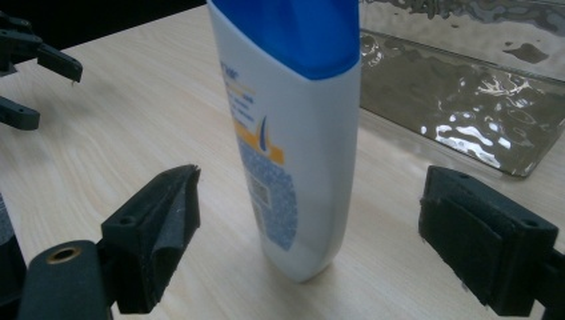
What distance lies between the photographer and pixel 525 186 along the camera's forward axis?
207 millimetres

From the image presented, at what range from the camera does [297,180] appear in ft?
0.34

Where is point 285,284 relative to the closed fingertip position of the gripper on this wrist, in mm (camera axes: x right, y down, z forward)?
(-7, 66, 57)

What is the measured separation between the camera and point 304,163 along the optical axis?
9.8 centimetres

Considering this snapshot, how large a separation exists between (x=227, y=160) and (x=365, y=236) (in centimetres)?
12.9

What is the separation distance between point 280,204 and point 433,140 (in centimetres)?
18.3

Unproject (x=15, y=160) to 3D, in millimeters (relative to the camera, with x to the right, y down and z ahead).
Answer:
(-251, 1, 271)

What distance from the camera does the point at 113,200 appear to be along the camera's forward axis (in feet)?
0.74

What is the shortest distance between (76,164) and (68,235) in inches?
3.22

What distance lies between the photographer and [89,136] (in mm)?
290

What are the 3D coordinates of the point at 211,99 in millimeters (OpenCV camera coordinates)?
(-79, -68, 324)

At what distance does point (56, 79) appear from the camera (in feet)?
1.28

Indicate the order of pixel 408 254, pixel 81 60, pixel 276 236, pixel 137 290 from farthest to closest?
pixel 81 60 → pixel 408 254 → pixel 276 236 → pixel 137 290

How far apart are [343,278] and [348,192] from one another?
0.272ft

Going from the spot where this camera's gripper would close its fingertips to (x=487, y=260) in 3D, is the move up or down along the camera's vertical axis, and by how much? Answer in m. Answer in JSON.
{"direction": "down", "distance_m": 0.018}

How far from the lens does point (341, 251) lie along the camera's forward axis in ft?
0.60

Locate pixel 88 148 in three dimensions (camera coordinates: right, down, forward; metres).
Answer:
(-0.186, -0.011, 0.276)

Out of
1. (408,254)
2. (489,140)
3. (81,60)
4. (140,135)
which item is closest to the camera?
(408,254)

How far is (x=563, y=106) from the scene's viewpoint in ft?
0.82

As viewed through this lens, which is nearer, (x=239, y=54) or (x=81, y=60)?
(x=239, y=54)

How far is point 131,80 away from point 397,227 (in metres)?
0.36

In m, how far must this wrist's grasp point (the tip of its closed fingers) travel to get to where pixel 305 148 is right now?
0.02

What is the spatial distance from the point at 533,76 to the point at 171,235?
14.40 inches

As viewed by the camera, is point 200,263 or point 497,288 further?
point 200,263

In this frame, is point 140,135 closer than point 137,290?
No

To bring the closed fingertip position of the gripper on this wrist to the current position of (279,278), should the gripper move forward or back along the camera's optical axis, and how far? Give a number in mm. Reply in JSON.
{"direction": "forward", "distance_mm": 60}

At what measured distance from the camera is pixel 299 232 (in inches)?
5.06
